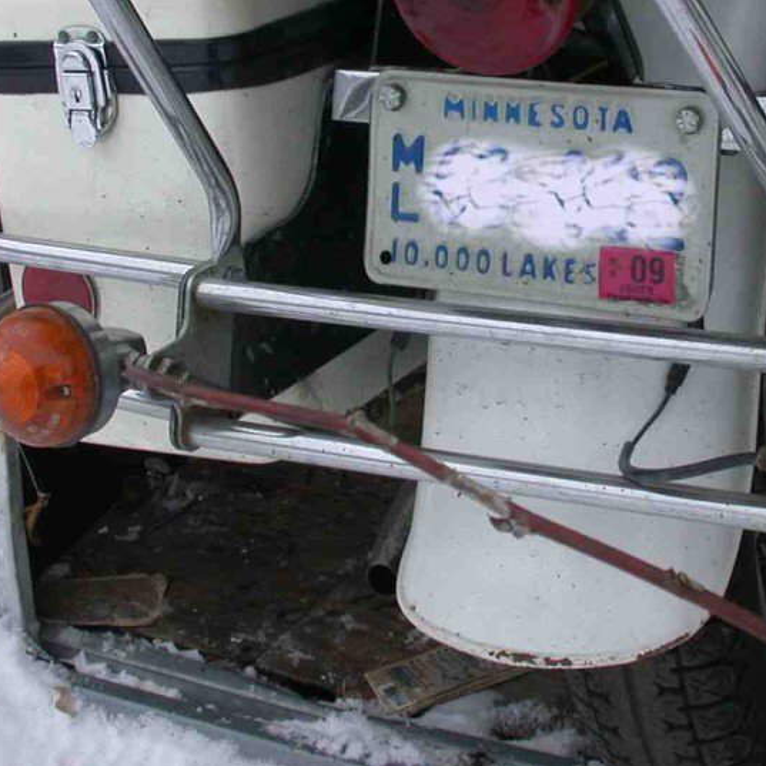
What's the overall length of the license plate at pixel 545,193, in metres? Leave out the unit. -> 0.18
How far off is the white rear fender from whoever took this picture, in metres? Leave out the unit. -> 1.35
